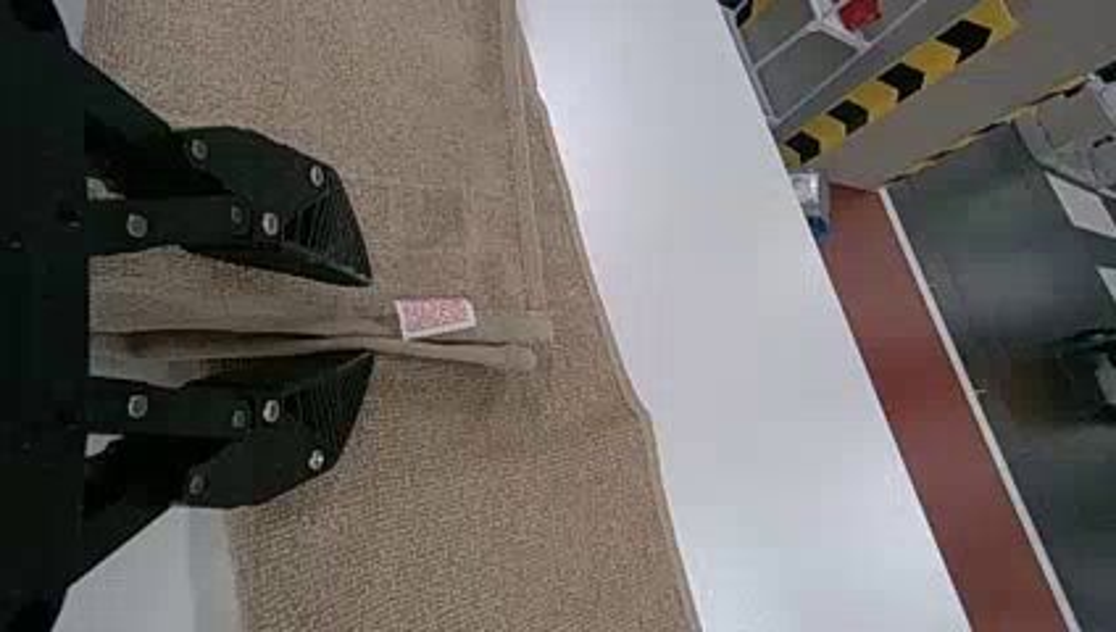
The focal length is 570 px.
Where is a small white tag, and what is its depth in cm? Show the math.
Position in the image: (432, 317)
Opposite edges: (402, 320), (473, 313)
Size in the image = √((473 − 402)² + (320 − 313)²) = 71 px
True size ≈ 3.2 cm
Distance from the camera = focal length × true size ÷ size in the image = 570 × 3.2 ÷ 71 = 25.7 cm
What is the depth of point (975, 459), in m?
2.407
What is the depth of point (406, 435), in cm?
23.0
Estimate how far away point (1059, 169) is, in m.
5.546
